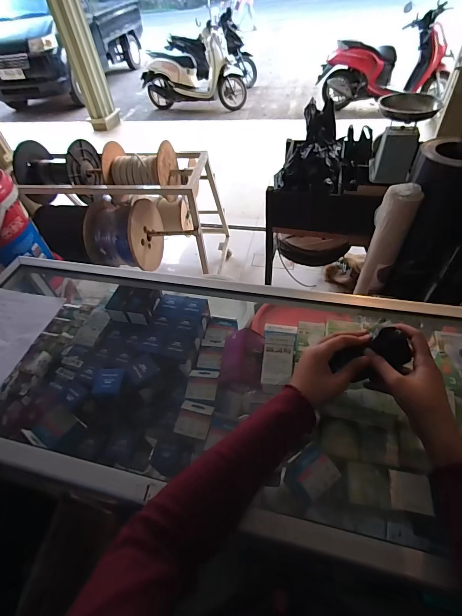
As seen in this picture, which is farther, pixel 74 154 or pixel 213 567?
pixel 74 154

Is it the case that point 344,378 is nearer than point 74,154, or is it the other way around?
point 344,378

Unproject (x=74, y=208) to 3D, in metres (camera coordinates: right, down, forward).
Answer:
(-0.888, -0.561, 1.728)

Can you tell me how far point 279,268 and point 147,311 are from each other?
153.9cm

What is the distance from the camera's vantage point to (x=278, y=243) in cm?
198.4

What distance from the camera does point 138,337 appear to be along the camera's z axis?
2.093 feet

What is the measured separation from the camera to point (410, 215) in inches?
44.17

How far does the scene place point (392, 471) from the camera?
1.615 ft

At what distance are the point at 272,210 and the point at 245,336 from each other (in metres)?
1.135

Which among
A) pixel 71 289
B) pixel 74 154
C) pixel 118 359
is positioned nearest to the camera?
pixel 118 359

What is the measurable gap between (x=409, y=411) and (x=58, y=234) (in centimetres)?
184.2

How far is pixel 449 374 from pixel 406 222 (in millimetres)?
810

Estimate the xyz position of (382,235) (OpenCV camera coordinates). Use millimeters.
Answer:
(591, -283, 1189)

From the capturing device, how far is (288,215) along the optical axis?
62.37 inches

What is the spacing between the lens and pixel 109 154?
1.461m

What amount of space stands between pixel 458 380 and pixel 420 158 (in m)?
0.933

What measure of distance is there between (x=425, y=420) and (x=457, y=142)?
3.892ft

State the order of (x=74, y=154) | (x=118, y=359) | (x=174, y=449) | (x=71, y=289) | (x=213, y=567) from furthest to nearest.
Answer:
1. (x=74, y=154)
2. (x=71, y=289)
3. (x=118, y=359)
4. (x=174, y=449)
5. (x=213, y=567)

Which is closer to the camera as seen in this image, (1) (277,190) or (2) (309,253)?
(1) (277,190)

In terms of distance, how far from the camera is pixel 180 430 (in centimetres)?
54.5

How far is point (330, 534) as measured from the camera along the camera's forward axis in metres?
0.339

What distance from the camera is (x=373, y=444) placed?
1.693ft

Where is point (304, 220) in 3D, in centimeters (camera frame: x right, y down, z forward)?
(38.0, -45.2, 158.4)
